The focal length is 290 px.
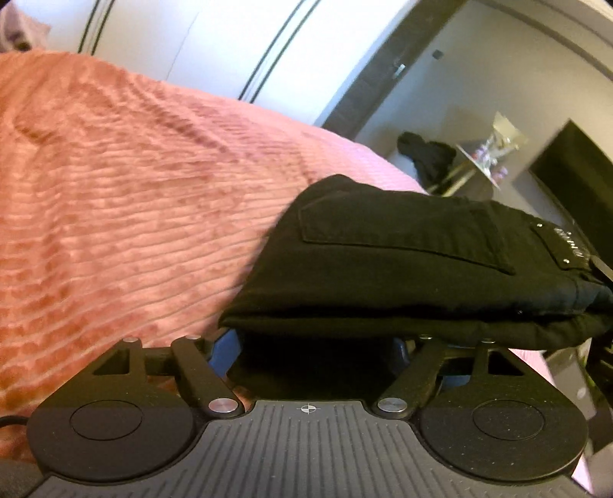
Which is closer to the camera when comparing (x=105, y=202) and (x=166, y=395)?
(x=166, y=395)

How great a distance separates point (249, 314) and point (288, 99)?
1.384 m

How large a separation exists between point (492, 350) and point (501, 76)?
243.0 centimetres

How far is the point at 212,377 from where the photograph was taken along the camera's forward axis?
0.247 feet

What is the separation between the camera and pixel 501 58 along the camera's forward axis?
1.430m

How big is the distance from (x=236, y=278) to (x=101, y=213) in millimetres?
124

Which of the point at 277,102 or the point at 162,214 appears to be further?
the point at 277,102

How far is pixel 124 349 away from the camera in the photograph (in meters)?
0.084

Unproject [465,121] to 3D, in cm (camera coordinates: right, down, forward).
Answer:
(119.5, -104.1, 174.8)

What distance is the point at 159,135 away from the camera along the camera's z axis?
27.9 centimetres

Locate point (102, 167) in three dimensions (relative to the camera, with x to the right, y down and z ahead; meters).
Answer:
(-0.186, -0.084, 0.204)

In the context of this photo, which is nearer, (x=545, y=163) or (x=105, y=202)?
(x=105, y=202)

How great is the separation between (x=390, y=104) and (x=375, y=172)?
211.7 centimetres

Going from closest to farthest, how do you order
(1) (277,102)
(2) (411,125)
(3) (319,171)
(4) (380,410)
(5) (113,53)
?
(4) (380,410) < (3) (319,171) < (5) (113,53) < (1) (277,102) < (2) (411,125)

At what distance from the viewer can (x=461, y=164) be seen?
1.674m

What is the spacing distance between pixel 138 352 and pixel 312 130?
0.593 m

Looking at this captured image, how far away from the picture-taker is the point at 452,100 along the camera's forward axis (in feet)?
5.959

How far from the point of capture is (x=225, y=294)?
0.207 m

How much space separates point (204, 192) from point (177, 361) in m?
0.215

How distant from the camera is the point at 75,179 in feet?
0.589

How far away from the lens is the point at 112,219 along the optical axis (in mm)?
186

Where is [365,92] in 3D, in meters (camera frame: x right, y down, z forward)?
(0.558, -1.593, 2.389)

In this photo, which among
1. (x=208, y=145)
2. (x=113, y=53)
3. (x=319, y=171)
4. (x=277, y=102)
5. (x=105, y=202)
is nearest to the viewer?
(x=105, y=202)
